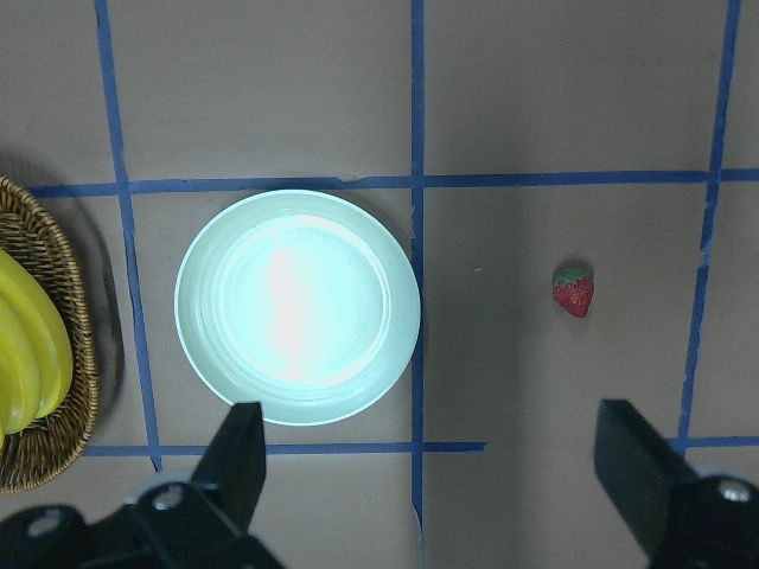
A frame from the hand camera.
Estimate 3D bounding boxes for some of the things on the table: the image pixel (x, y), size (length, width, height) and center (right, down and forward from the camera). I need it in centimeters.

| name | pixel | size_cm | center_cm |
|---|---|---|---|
| red strawberry | [573, 289] | [3.7, 2.8, 3.1] | [15.5, 0.4, 45.1] |

